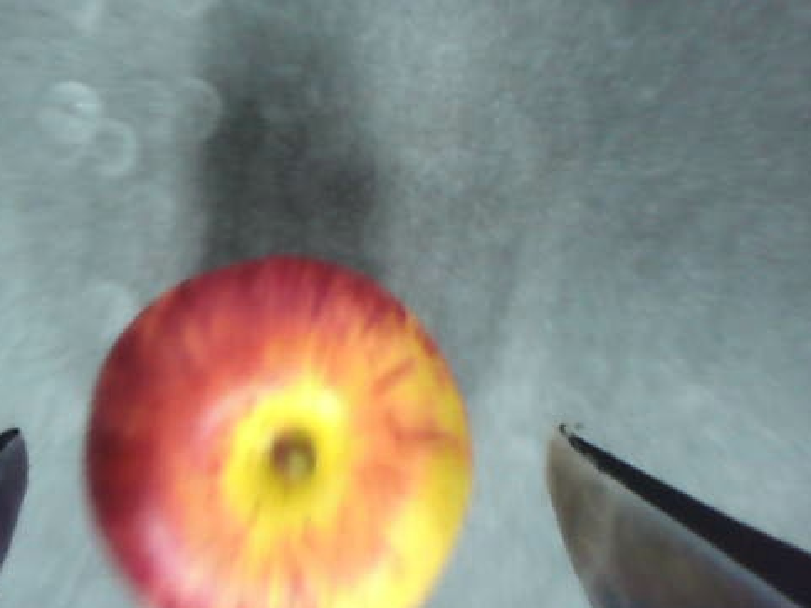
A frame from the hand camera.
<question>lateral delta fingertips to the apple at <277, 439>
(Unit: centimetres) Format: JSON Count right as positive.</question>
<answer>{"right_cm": -0.3}</answer>
